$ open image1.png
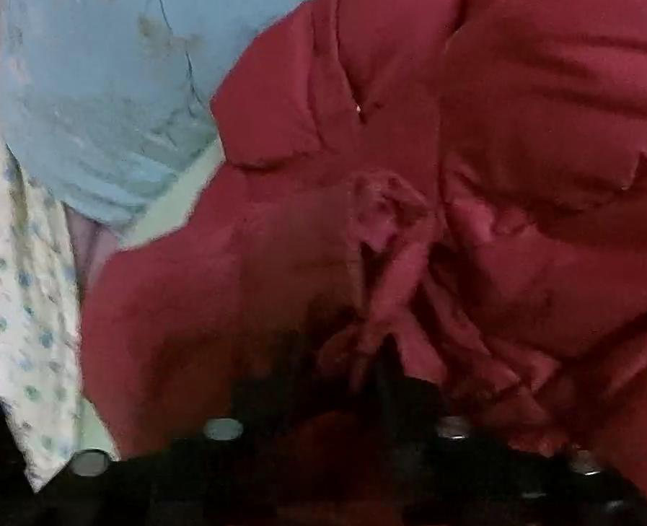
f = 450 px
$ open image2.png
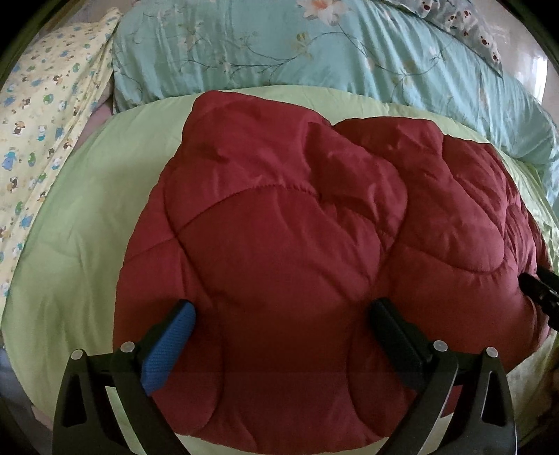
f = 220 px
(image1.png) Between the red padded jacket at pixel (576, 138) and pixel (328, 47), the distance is 8 inches.
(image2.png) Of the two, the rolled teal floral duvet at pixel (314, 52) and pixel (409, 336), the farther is the rolled teal floral duvet at pixel (314, 52).
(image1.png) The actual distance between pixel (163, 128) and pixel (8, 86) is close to 11 inches.
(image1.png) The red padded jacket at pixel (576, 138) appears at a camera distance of 4 inches.
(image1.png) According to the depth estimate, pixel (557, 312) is 5 inches from the camera.
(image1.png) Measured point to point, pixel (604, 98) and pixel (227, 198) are 12 inches apart.
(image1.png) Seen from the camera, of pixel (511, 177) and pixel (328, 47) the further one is pixel (328, 47).
